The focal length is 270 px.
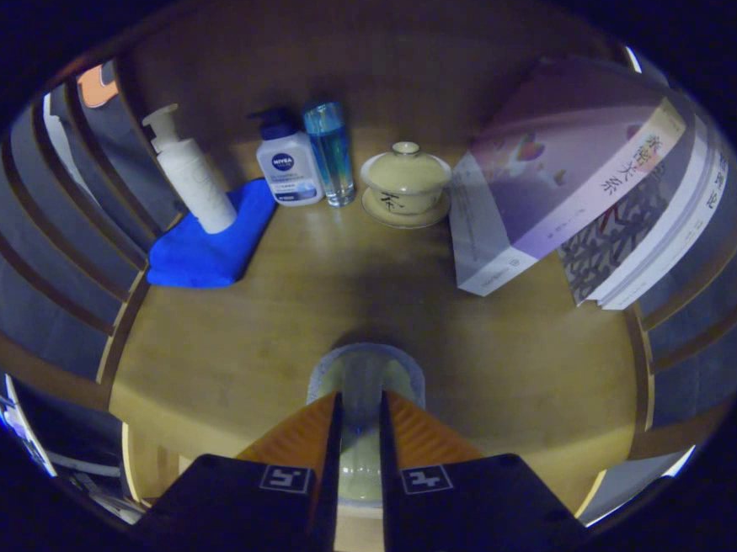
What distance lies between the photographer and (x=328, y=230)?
0.887ft

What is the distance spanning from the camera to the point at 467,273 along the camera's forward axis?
19.3 centimetres

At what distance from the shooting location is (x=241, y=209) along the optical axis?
11.09 inches

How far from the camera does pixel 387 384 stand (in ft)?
0.44

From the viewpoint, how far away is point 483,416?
14.7 centimetres

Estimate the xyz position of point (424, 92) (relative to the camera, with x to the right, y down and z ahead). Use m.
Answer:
(0.051, -0.193, 0.188)

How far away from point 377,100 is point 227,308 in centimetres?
26.2

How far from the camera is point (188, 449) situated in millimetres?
136

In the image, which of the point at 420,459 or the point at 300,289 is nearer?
the point at 420,459

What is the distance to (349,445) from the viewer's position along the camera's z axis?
100 mm

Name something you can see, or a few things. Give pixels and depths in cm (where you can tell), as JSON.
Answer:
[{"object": "wooden worktop", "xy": [242, 351], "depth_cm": 19.4}, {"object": "blue cloth", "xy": [207, 241], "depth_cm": 25.4}, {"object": "white pump bottle", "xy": [190, 175], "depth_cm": 20.7}, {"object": "lidded tea bowl", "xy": [405, 183], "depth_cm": 20.8}, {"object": "tall blue glass", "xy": [329, 153]}]

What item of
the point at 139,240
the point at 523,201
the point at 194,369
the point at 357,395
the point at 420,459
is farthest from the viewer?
the point at 139,240

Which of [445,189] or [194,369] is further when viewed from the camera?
[445,189]

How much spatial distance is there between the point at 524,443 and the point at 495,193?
0.21m

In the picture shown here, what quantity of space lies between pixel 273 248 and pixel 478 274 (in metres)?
0.20

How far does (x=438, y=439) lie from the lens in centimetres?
8.1

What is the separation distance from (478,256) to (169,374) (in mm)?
286

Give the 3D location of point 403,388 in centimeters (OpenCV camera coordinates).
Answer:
(2.0, 7.1, 13.8)
